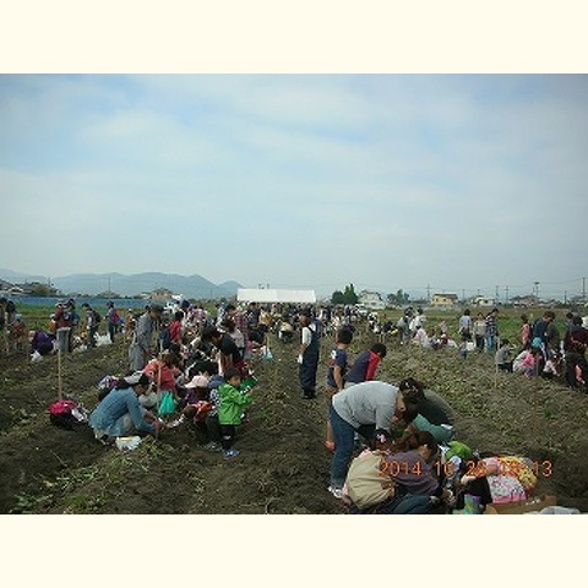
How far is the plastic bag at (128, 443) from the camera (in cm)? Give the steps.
Edge pixels: (115, 444), (142, 441)
True span ≈ 32.3 cm
Span in pixels = √((142 − 115)² + (444 − 441)²) = 27 px
Focal length ≈ 600 px
Depth = focal length × true span ÷ span in pixels = 600 × 32.3 ÷ 27 = 717.8 cm
